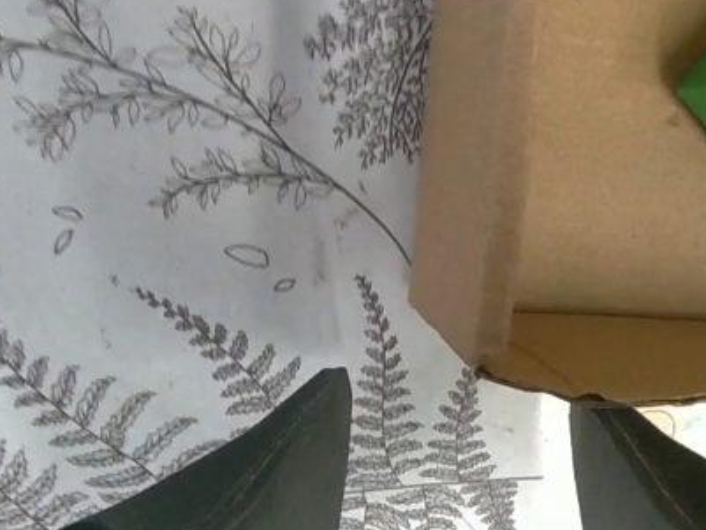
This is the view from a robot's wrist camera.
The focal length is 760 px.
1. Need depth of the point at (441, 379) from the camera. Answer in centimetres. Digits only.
16
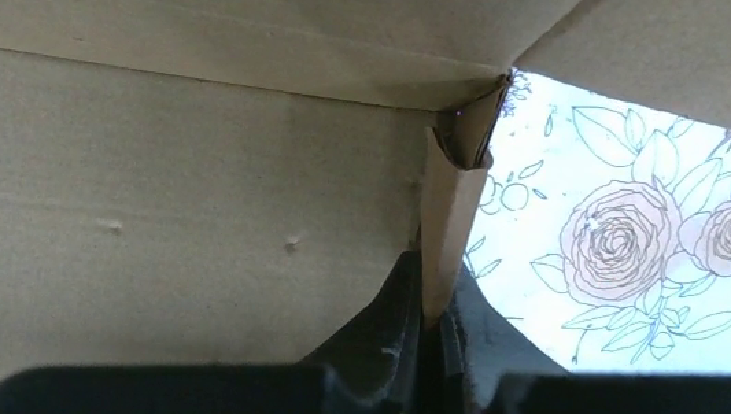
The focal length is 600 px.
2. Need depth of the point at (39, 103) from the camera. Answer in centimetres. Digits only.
14
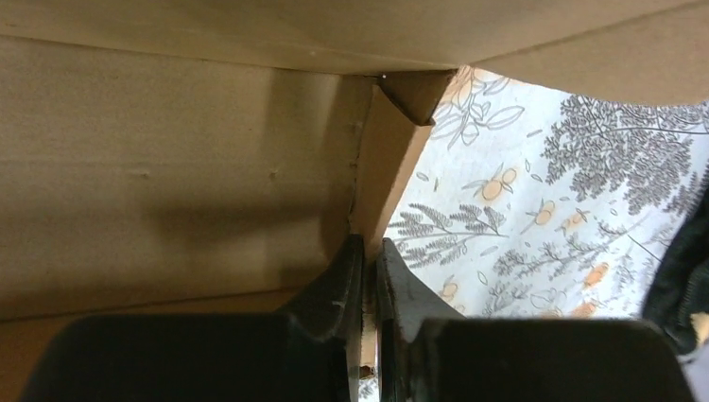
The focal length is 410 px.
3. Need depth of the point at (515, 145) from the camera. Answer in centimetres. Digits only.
19
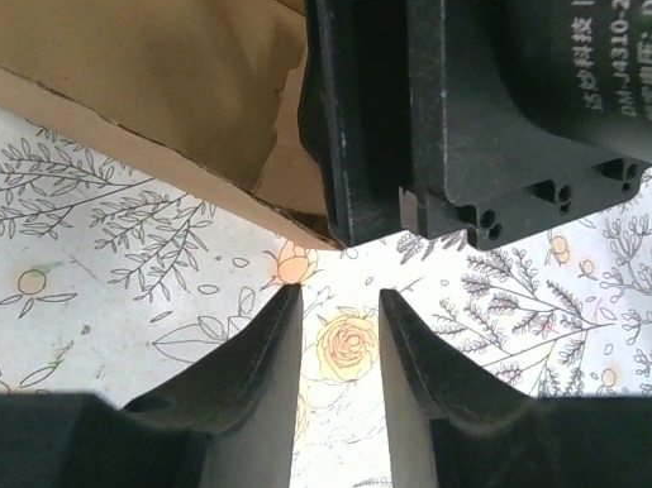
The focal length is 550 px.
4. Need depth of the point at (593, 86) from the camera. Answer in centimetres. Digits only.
7
